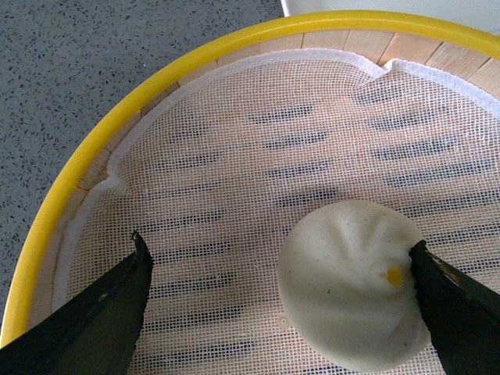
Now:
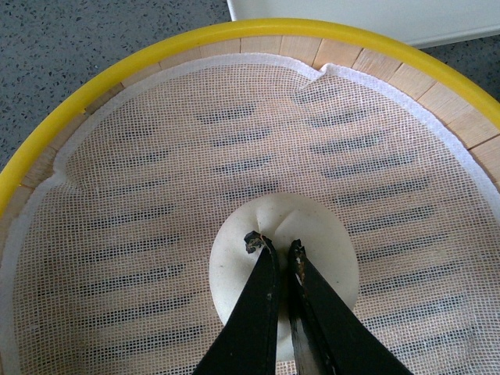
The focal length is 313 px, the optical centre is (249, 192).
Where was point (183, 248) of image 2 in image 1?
[233, 255]
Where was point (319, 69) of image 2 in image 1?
[383, 66]
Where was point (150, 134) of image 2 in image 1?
[200, 134]
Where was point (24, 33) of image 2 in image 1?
[76, 33]
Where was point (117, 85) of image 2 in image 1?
[173, 84]
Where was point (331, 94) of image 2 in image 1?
[394, 91]
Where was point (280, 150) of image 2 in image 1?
[337, 152]
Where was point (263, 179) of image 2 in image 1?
[319, 183]
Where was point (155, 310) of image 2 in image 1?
[204, 319]
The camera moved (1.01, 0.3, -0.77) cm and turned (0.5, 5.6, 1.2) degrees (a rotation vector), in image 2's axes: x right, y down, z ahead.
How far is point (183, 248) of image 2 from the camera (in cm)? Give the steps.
Match in image 1: (233, 255)
Lens distortion: small
Without the rotation = (233, 255) rotated by (-0.5, -5.6, -1.2) degrees = (203, 259)
Shift in x = 203 - 183 = 20 px
Pixels from centre = 203 - 249 = -46 px
Depth = (focal length × move right - pixels from centre × move ahead) / shift = (313 × 1.01 - (-46) × (-0.77)) / 20 = (316.13 - 35.42) / 20 = 280.71 / 20 = 14.0 cm
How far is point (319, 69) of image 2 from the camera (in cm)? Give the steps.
Match in image 1: (383, 66)
Lens distortion: small
Without the rotation = (383, 66) rotated by (-0.5, -5.6, -1.2) degrees = (345, 71)
Shift in x = 345 - 319 = 26 px
Pixels from centre = 345 - 249 = 96 px
Depth = (focal length × move right - pixels from centre × move ahead) / shift = (313 × 1.01 - 96 × (-0.77)) / 26 = (316.13 - (-73.92)) / 26 = 390.05 / 26 = 15.0 cm
